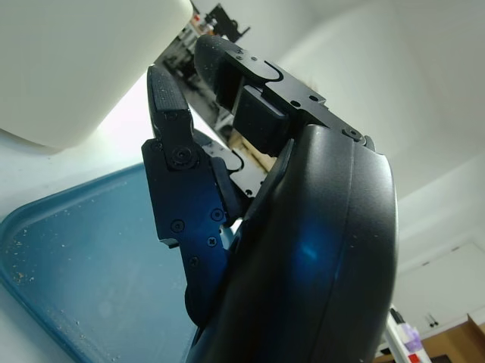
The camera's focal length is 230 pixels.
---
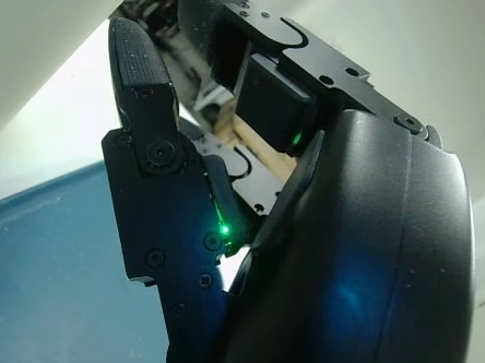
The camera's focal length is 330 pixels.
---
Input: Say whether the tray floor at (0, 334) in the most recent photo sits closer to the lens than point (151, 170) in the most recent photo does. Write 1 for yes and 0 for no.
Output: 0
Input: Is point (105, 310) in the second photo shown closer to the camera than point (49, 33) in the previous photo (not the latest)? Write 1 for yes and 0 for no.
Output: 0
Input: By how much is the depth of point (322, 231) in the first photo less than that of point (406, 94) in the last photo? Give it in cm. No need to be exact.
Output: 353 cm.
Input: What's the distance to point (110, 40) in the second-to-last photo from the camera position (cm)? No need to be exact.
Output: About 14 cm.
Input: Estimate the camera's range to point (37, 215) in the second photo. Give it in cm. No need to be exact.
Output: About 20 cm.
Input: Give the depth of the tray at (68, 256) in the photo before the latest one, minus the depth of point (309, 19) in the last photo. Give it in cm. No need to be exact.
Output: -341 cm.
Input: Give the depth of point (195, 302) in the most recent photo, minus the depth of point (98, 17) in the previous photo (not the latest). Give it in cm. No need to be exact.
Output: -6 cm.
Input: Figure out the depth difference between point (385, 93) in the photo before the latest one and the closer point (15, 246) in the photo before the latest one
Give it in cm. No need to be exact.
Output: About 322 cm.
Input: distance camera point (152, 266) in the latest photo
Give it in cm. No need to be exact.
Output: About 7 cm.
